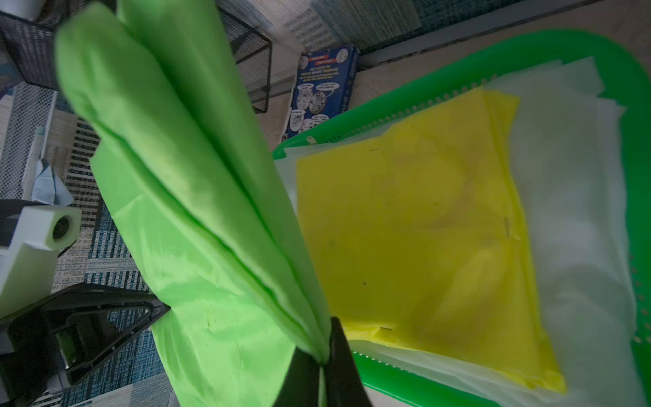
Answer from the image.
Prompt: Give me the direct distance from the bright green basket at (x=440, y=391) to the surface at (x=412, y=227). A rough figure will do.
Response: 12 centimeters.

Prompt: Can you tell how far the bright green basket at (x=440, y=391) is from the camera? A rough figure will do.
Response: 18 centimeters.

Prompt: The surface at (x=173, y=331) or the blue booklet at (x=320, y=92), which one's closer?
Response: The surface at (x=173, y=331).

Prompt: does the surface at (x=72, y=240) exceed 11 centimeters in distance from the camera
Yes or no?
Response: Yes.

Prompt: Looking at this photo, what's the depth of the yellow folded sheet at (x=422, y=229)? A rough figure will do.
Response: 19 centimeters.

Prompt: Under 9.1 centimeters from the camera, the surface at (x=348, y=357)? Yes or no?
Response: Yes.

